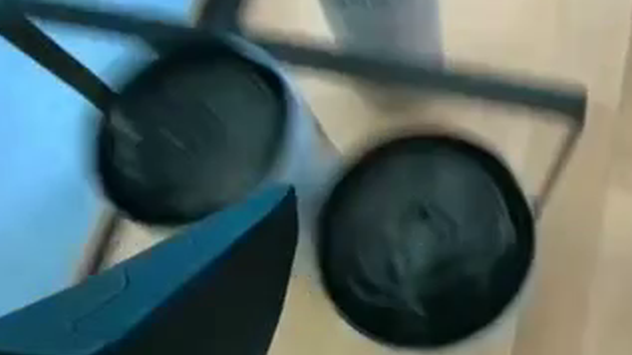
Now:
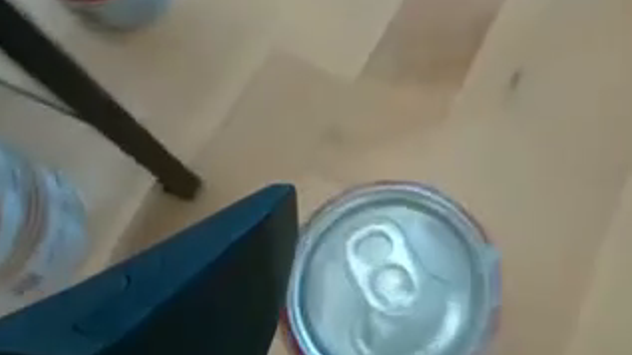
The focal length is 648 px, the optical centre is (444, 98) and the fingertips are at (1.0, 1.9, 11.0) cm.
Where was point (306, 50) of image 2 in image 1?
[569, 84]
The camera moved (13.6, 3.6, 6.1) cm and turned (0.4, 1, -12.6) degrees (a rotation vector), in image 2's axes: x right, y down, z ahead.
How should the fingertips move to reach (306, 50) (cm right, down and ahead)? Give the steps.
Match in image 1: (569, 84)
Lens distortion: small
Corrected for the turn = (569, 84) rotated by (-0.4, -1, 12.6) degrees = (557, 115)
Parallax in x = 557 - 306 = 251 px
Pixels from centre = 557 - 444 = 113 px
Depth = (focal length · move right - pixels from centre · move ahead) / parallax = (648 · 13.6 - 113 · 6.1) / 251 = (8812.8 - 689.3) / 251 = 8123.5 / 251 = 32.4 cm
Right of the camera = (x - centre x) · depth / focal length = (306 - 444) · 32.4 / 648 = -6.9 cm
Down from the camera = (y - centre y) · depth / focal length = (50 - 98) · 32.4 / 648 = -2.4 cm
From the fingertips = (right, down, depth) - fingertips = (-6.9, -2.4, 32.4) - (1.0, 1.9, 11.0) = (-7.9, -4.3, 21.4) cm
Is that point where the fingertips would close? no
